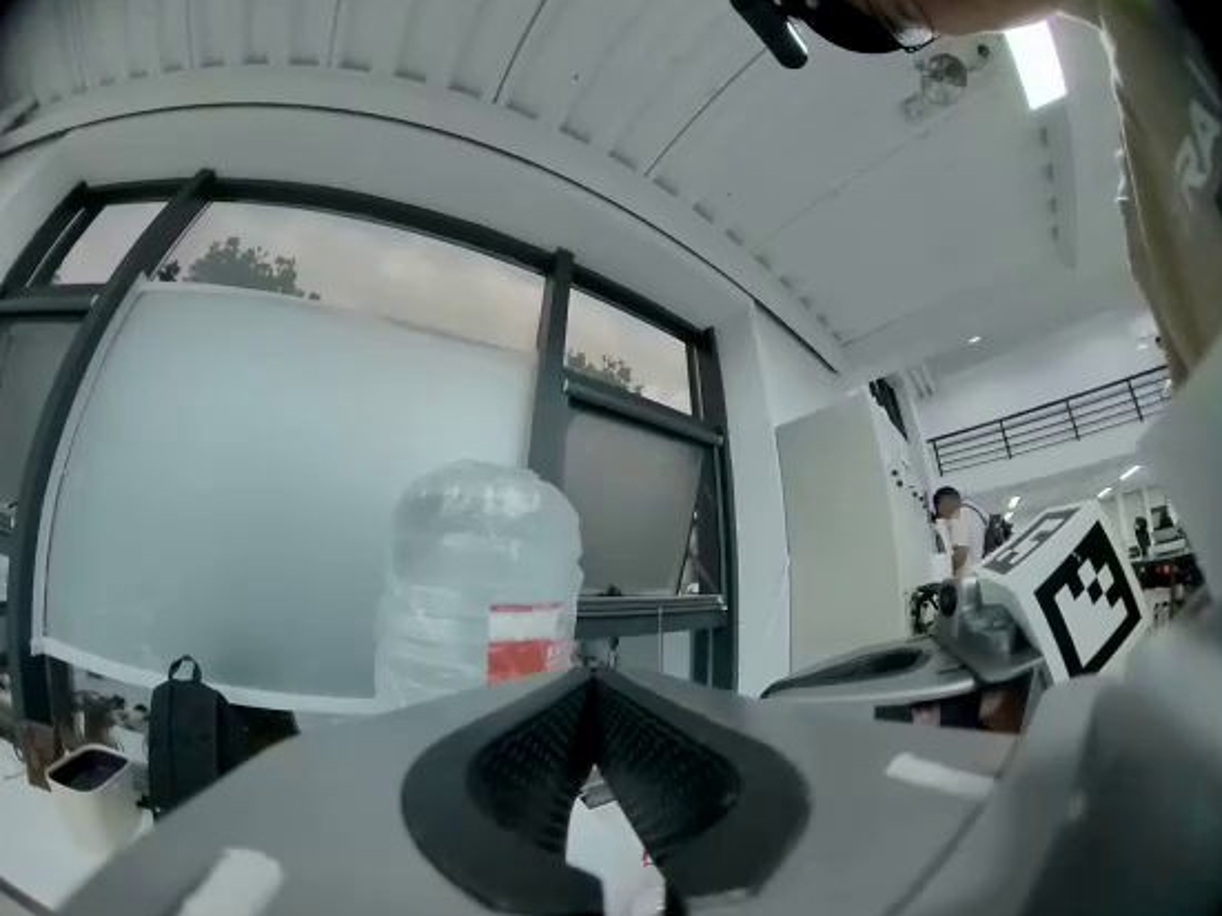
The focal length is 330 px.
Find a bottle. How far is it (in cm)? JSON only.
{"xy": [477, 575], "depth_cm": 34.8}
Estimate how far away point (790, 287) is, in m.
1.681
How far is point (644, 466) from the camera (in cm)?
139.4
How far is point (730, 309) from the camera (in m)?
1.578
